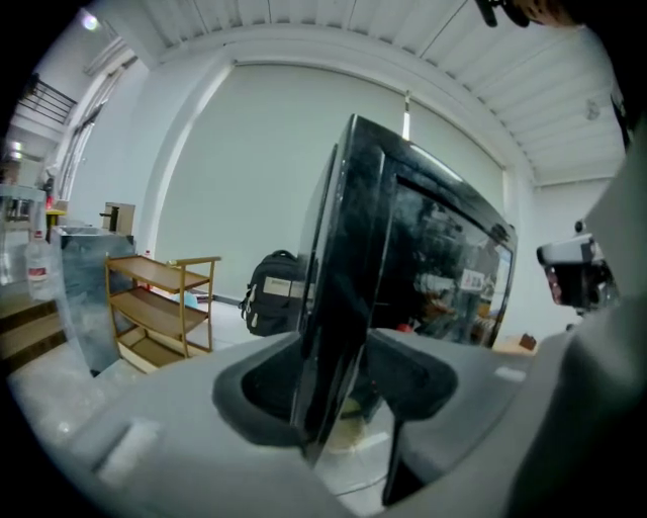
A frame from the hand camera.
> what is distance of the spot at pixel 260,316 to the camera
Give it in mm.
The range from the camera to the spot at pixel 260,316 is 776 mm.
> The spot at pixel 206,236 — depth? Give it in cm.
The spot at pixel 206,236 appears at a camera distance of 94.5 cm.
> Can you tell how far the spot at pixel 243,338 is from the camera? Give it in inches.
Relative to the camera, the spot at pixel 243,338 sits at a depth of 32.7 in.
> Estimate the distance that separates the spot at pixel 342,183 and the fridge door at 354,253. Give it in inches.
The direct distance between the spot at pixel 342,183 and the fridge door at 354,253 works out to 1.6 in.
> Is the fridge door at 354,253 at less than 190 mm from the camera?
yep
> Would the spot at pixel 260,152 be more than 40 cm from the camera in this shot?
yep
